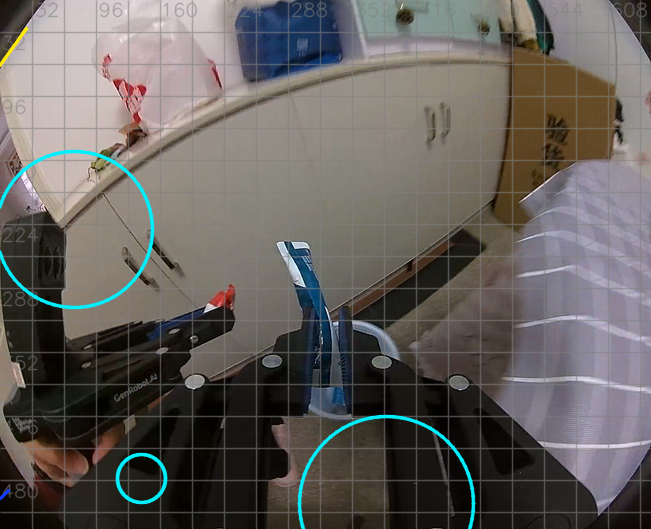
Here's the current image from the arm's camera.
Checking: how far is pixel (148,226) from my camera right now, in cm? 37.8 centimetres
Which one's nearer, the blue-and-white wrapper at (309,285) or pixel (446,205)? the blue-and-white wrapper at (309,285)
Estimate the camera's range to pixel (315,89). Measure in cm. 39.5 centimetres
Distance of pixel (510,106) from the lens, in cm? 68.5 centimetres
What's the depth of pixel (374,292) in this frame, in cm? 91.8 centimetres
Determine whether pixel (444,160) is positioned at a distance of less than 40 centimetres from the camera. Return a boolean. false
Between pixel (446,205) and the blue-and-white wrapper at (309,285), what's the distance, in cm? 85.8 centimetres
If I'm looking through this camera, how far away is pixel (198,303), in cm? 54.3 centimetres
